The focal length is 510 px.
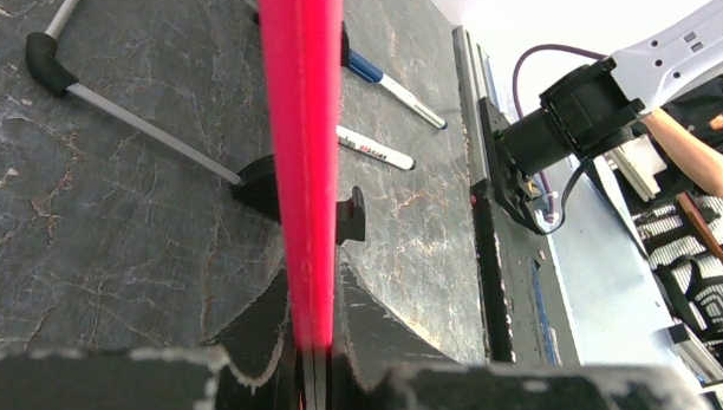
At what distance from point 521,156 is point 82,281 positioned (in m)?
0.493

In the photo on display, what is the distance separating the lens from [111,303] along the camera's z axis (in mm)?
167

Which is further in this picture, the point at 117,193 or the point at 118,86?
the point at 118,86

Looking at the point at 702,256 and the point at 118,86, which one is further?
the point at 702,256

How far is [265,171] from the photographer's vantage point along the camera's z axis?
0.234m

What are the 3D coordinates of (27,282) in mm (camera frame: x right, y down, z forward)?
(-103, 24, 150)

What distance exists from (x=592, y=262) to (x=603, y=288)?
3.8 cm

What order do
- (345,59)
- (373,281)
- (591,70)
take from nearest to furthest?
(373,281)
(345,59)
(591,70)

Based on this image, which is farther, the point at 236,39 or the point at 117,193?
the point at 236,39

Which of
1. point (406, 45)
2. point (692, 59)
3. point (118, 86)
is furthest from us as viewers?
point (406, 45)

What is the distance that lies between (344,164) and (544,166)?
32.3 centimetres

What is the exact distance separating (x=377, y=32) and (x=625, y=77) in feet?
0.778

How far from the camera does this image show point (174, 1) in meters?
0.271

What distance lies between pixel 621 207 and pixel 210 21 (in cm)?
102.5

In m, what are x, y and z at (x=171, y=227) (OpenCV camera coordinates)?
(-0.077, 0.009, 0.201)

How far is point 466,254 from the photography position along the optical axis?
40.9 centimetres

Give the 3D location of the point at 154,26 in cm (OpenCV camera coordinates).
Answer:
(-10.5, -9.0, 24.9)

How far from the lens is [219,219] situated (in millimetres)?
223

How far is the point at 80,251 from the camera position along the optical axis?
0.549 feet

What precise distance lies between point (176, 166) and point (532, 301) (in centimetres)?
34.6

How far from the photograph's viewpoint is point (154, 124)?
219 mm

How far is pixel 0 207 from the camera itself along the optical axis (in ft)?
0.502

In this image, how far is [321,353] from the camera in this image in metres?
0.080
